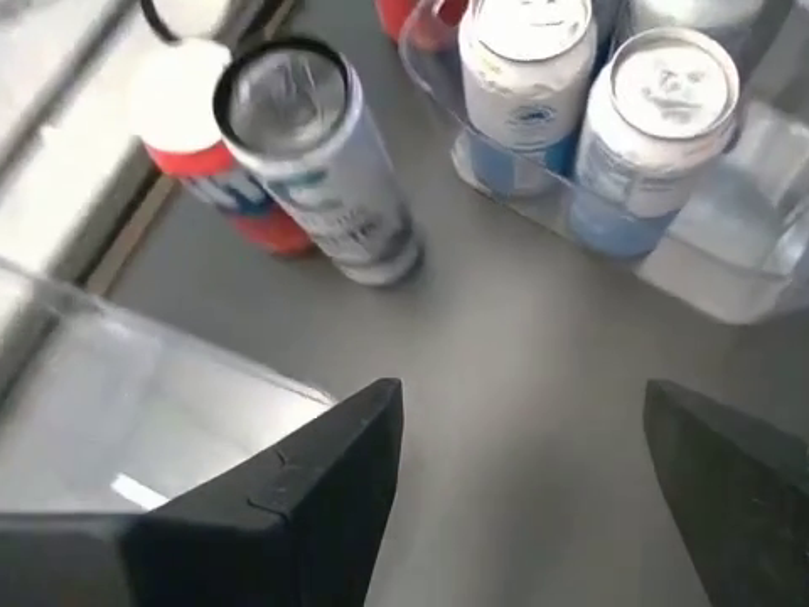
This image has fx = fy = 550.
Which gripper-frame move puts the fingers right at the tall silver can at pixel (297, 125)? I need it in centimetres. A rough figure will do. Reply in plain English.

The displacement from the fingertips to the tall silver can at pixel (297, 125) in the end-effector frame is 8 cm left, 5 cm up and 12 cm forward.

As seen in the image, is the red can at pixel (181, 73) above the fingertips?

Yes.

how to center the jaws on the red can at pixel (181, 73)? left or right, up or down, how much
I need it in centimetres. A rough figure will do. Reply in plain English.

Aligning the claw with the red can at pixel (181, 73) in the gripper's own frame takes 15 cm left and 7 cm up.

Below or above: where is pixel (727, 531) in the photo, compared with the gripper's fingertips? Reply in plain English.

In the photo, pixel (727, 531) is below the gripper's fingertips.

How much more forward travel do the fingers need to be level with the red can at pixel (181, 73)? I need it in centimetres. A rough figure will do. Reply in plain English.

The axial distance from the jaws to the red can at pixel (181, 73) is 18 cm.

